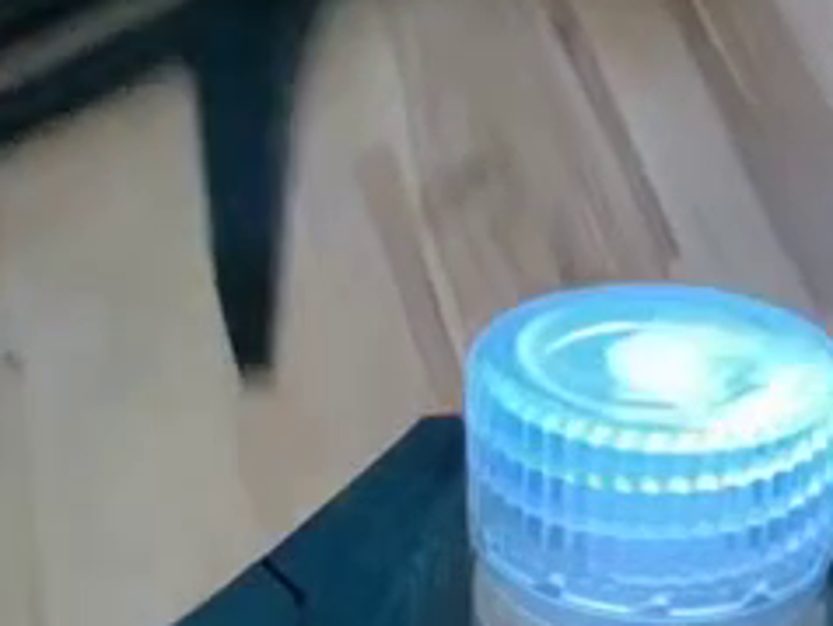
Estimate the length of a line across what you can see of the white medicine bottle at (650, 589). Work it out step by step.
Real size ~ 2.8 cm
Edges: (474, 589), (827, 589)
Size in the image = 827 - 474 = 353 px
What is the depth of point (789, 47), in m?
0.411
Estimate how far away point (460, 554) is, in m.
0.089
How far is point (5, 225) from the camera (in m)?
0.490
